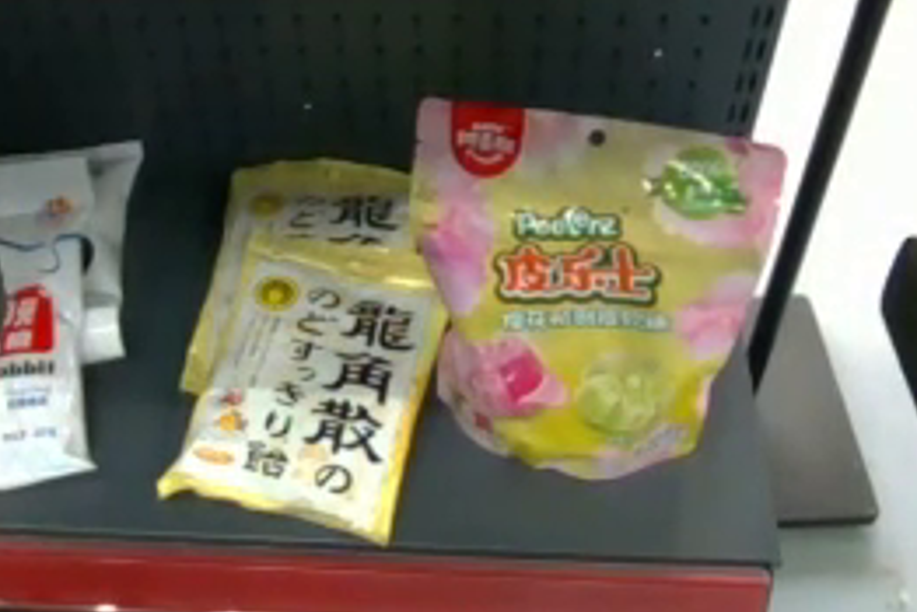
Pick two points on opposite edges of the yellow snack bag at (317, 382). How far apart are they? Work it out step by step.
Physical size ~ 11.7 cm
Edges: (221, 357), (417, 408)
Size in pixels = sqrt((417 - 221)**2 + (408 - 357)**2) = 203 px
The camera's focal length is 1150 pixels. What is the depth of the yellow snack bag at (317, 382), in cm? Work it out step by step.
Depth = focal length * physical size / size in pixels = 1150 * 11.7 / 203 = 66.3 cm
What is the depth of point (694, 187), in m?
0.521
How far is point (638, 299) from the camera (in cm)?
55.3
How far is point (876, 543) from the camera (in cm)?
113.3
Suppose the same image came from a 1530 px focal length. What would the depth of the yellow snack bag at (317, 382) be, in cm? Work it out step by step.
Depth = focal length * physical size / size in pixels = 1530 * 11.7 / 203 = 88.2 cm
